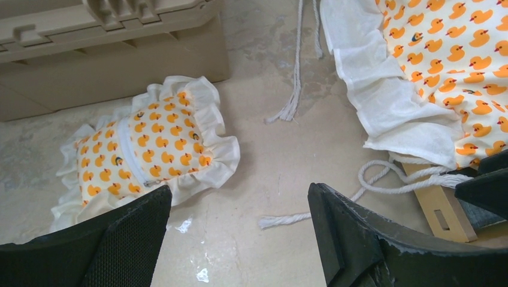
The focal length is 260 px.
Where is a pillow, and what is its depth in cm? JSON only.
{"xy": [152, 146], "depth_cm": 33.4}
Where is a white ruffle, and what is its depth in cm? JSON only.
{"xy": [189, 183], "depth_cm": 33.7}
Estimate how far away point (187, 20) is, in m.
0.27
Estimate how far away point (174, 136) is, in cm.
34.0
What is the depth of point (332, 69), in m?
0.42
